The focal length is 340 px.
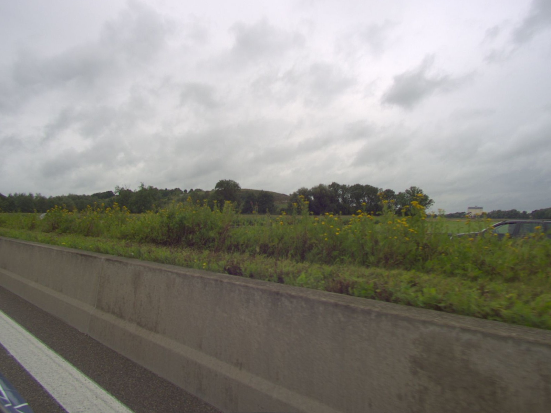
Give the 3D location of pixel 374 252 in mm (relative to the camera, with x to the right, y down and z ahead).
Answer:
(1170, 528, 4105)

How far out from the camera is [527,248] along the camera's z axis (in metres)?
3.59

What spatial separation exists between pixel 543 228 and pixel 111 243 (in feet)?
21.9

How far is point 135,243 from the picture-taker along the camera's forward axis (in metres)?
6.80

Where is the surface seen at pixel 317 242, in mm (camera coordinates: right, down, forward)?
(576, 486, 4754)

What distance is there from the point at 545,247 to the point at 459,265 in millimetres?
768

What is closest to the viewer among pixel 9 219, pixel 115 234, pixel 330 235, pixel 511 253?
pixel 511 253

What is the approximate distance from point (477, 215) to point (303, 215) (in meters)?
1.96

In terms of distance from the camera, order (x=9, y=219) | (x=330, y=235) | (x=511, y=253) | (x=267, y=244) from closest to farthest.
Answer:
1. (x=511, y=253)
2. (x=330, y=235)
3. (x=267, y=244)
4. (x=9, y=219)

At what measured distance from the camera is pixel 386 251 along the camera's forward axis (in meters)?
3.78

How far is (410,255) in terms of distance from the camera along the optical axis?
11.9 feet

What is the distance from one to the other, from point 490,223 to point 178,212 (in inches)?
196

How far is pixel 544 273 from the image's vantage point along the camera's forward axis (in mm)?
2993

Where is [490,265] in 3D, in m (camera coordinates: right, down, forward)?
(2.05, 0.55, 3.35)

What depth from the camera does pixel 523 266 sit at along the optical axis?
3.09 m

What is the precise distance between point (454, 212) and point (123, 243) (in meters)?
5.91

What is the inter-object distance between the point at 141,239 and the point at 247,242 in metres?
2.93

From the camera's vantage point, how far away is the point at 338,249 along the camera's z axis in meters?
4.18

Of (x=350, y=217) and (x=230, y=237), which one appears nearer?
(x=350, y=217)

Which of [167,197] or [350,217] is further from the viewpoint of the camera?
[167,197]

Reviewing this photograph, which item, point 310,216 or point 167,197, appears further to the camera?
point 167,197

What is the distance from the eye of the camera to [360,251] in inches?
173

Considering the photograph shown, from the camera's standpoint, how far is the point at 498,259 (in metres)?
3.46
